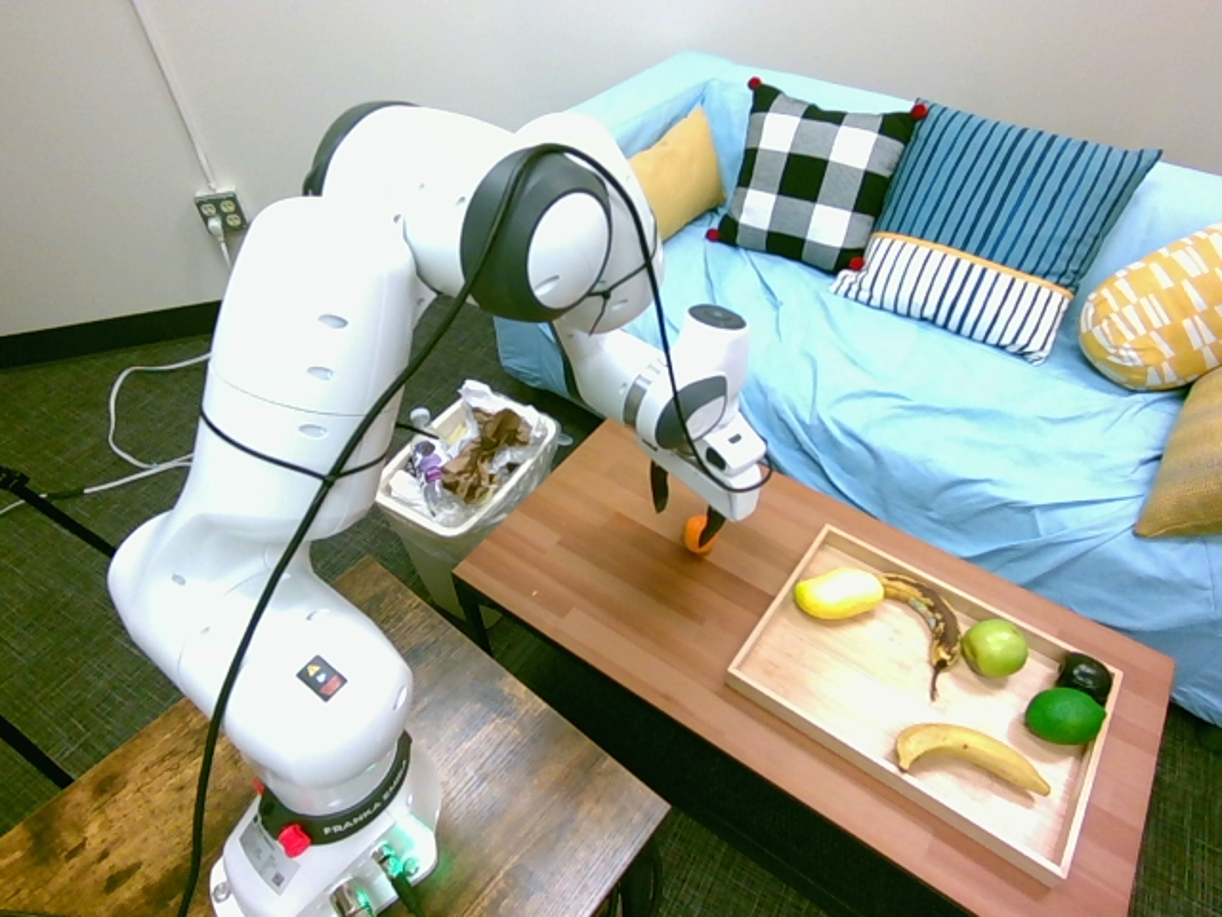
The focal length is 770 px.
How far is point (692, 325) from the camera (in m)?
0.866
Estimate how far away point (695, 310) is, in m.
0.887
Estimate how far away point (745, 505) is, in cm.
97.2
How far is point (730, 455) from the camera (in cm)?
93.2
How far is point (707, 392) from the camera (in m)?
0.840
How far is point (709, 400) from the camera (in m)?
0.839
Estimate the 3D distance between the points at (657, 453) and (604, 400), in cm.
20.7
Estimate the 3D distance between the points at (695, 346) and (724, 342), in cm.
3.3
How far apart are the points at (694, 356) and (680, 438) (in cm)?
9.2
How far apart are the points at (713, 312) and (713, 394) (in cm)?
10.7
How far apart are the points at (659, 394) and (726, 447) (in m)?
0.147
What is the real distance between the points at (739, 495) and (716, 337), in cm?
21.1
